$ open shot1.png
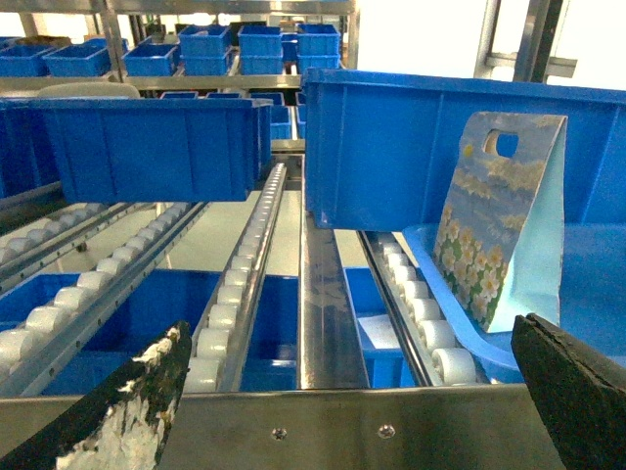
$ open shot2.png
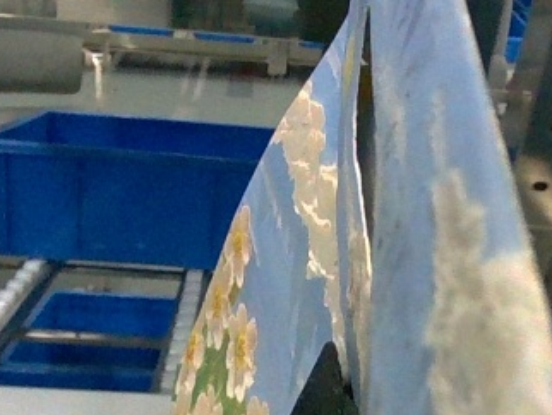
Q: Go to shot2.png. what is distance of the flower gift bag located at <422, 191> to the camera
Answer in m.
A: Roughly 0.078 m
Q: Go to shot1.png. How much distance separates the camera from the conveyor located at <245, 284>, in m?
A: Roughly 0.388 m
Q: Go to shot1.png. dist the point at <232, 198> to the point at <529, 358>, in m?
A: Roughly 0.634 m
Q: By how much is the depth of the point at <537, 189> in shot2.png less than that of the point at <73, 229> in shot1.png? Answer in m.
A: 0.176 m
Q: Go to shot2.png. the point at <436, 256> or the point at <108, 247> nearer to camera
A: The point at <436, 256>
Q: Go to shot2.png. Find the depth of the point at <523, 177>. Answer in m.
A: Roughly 0.514 m
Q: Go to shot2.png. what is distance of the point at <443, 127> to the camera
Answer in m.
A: Roughly 0.079 m
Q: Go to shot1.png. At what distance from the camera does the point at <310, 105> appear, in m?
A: Roughly 0.429 m
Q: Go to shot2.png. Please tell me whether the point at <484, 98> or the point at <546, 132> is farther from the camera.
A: The point at <546, 132>
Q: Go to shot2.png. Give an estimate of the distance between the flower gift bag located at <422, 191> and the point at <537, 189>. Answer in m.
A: Roughly 0.483 m
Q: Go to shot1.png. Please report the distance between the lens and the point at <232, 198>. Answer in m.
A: Roughly 0.685 m
